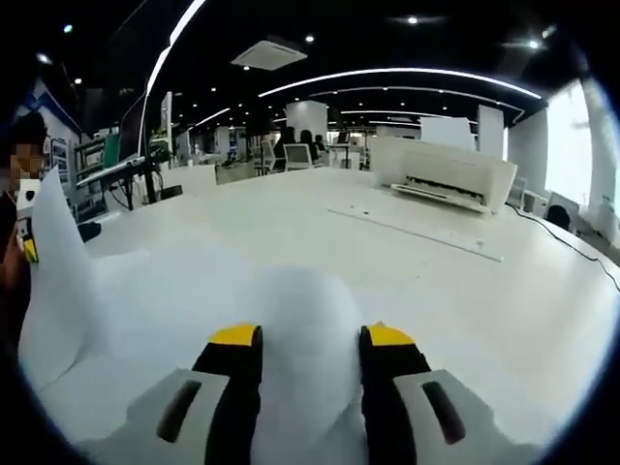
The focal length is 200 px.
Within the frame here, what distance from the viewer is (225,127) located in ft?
14.73

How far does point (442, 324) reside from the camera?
0.12 m

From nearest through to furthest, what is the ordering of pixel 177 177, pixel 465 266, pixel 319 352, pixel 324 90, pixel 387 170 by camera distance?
pixel 319 352, pixel 465 266, pixel 387 170, pixel 177 177, pixel 324 90

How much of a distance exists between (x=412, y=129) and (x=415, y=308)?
6.04 m

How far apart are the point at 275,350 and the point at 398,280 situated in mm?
127

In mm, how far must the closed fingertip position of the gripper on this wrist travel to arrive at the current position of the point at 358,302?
34

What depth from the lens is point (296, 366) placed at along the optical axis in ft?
0.29

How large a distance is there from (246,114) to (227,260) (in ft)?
18.26

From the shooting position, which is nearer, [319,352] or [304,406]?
[304,406]

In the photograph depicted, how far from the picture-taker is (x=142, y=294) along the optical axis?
0.14 metres

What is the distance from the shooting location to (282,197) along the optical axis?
17.34 inches

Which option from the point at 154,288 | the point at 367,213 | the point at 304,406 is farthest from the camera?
the point at 367,213

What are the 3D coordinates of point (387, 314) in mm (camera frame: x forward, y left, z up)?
(136, -56, -58)

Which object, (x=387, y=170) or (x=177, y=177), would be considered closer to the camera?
(x=387, y=170)

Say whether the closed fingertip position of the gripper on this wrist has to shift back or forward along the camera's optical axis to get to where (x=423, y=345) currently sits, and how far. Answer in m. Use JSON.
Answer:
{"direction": "back", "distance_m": 0.022}

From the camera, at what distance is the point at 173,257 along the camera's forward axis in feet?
0.68

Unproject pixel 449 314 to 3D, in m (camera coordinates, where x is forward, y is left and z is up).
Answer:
(0.126, -0.110, -0.063)

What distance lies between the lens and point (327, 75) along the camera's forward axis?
11.111 ft

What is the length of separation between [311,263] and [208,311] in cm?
10.7

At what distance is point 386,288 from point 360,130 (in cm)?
556.7

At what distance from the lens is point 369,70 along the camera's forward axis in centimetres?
291.3

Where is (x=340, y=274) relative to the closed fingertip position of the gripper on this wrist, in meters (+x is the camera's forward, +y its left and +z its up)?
(0.057, -0.016, 0.019)

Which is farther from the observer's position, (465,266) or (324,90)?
(324,90)

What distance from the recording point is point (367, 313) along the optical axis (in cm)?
13.8

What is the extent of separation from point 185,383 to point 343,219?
11.51 inches

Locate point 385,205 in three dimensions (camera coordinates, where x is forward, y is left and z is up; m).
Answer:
(0.380, -0.146, 0.058)

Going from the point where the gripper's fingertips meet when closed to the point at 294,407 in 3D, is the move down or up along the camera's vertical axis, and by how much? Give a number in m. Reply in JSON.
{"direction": "down", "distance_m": 0.026}
